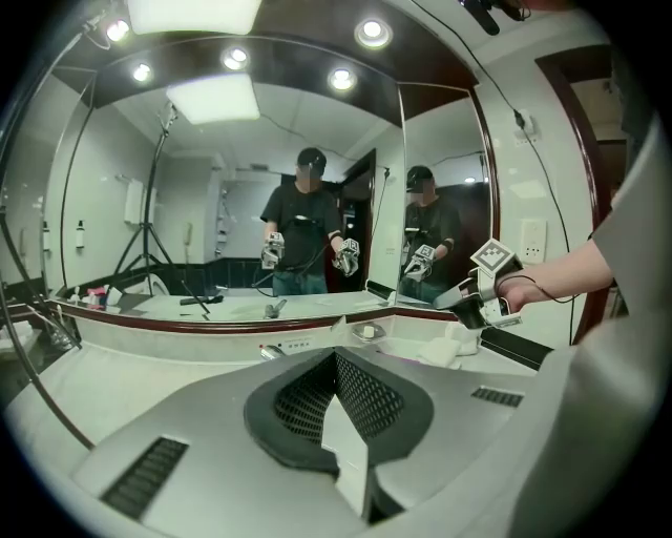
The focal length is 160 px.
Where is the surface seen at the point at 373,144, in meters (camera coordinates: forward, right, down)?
(1.114, 0.344, -1.018)

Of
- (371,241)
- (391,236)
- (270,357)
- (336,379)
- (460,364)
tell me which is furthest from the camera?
(371,241)

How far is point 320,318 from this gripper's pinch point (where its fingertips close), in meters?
0.36

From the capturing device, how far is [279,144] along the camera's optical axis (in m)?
1.34

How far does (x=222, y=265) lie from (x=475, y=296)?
2655mm

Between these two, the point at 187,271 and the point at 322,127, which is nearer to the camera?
the point at 322,127

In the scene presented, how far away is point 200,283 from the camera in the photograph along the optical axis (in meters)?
1.47

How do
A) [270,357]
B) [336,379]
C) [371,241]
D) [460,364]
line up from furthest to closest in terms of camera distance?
[371,241]
[460,364]
[270,357]
[336,379]

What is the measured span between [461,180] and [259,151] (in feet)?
6.16

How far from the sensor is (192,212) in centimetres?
133.4

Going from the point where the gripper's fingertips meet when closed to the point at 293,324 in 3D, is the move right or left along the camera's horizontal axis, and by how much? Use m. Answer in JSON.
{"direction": "left", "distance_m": 0.118}

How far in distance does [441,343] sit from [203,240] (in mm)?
2097

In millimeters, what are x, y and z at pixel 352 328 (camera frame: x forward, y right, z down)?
(490, 65, 204)

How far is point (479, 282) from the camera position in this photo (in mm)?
226

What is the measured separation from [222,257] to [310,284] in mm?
1770

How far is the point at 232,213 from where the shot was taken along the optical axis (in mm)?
2001

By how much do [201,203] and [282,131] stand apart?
113.8cm

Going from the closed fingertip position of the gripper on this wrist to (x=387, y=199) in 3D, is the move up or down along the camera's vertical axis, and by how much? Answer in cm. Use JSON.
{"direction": "up", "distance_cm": 51.2}

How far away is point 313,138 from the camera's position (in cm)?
124.5

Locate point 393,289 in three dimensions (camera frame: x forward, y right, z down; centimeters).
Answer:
(97.5, 39.3, 15.4)

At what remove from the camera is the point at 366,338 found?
17.21 inches

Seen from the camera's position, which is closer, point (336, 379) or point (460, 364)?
point (336, 379)

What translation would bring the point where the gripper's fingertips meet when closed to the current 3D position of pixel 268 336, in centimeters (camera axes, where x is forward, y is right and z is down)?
(29.1, -18.6, 14.5)

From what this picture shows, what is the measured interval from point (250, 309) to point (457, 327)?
3.080 ft

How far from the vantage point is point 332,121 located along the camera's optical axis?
3.303 ft

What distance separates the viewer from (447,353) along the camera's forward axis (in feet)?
1.21
